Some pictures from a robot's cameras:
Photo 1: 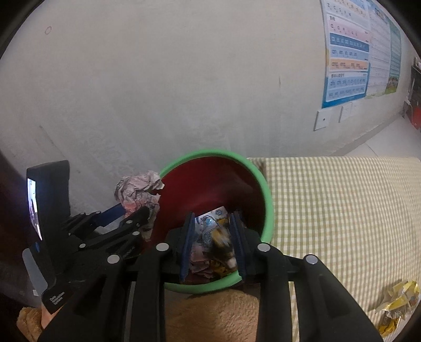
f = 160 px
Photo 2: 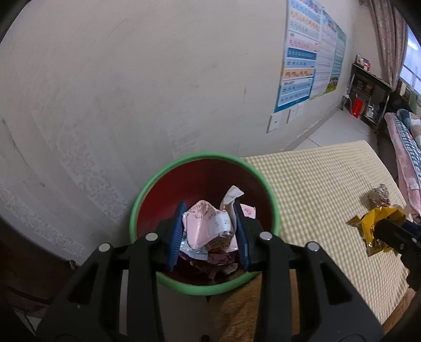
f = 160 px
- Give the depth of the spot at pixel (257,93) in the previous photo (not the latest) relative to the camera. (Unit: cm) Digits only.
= 35.7
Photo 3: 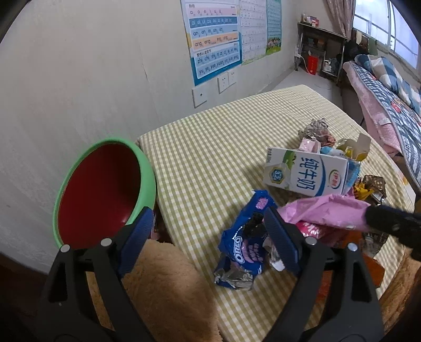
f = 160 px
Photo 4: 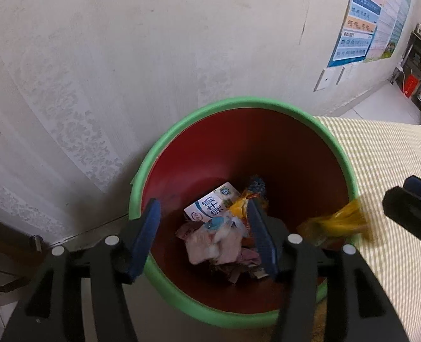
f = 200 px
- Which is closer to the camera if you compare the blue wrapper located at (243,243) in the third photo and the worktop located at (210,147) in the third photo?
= blue wrapper
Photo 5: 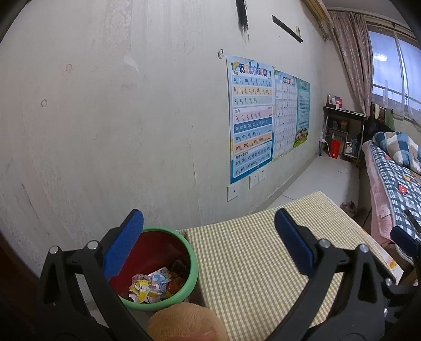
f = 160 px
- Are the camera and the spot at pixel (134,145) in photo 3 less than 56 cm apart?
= yes
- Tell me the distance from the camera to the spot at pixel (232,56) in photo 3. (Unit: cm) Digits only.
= 68.9
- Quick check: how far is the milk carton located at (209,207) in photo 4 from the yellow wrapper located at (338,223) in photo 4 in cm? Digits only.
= 25.4
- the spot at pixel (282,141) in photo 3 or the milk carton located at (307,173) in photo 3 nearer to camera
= milk carton located at (307,173) in photo 3
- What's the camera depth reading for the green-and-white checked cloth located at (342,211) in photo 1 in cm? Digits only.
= 19.9
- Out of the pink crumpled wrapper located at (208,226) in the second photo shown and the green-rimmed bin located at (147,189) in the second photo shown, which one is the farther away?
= green-rimmed bin
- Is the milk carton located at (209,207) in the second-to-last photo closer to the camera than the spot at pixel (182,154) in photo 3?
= no
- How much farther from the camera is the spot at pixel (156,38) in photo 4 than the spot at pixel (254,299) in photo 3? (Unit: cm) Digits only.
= 7.2
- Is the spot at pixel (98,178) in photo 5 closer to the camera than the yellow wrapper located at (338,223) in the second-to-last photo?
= no
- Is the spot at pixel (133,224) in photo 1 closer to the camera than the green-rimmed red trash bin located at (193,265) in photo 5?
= yes
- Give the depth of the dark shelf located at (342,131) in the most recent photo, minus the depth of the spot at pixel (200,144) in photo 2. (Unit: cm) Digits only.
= 131.9
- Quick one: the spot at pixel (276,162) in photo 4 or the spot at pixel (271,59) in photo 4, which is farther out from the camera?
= spot at pixel (271,59) in photo 4
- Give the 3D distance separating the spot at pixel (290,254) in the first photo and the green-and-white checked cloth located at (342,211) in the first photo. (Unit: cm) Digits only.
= 11.9
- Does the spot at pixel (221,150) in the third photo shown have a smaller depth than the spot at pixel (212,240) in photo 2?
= no
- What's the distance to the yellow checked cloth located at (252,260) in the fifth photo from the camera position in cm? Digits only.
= 34.7
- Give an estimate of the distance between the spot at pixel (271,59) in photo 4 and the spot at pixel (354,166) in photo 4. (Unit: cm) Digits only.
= 27.0
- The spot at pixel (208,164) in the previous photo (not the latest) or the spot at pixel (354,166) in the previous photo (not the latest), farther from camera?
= spot at pixel (208,164) in the previous photo (not the latest)
